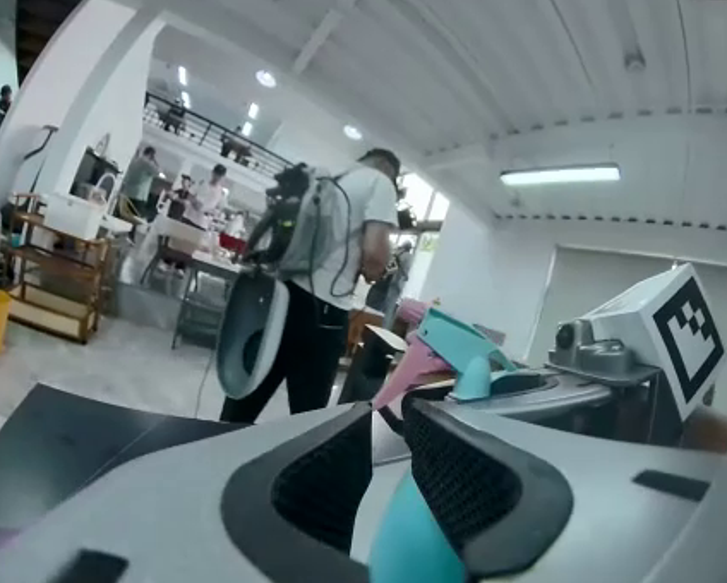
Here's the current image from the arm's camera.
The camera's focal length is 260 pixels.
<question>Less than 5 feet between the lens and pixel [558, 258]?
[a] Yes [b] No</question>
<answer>[b]</answer>
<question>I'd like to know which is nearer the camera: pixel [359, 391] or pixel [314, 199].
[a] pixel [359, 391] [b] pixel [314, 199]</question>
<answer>[a]</answer>
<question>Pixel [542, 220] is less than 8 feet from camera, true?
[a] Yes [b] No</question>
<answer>[b]</answer>
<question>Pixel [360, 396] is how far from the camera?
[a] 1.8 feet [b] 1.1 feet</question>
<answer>[b]</answer>
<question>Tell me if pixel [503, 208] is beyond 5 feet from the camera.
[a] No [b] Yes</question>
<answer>[b]</answer>
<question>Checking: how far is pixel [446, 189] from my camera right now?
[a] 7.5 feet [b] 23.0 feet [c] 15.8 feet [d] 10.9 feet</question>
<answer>[d]</answer>
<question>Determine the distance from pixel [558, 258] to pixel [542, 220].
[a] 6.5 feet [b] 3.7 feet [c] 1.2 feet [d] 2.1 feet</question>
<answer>[d]</answer>
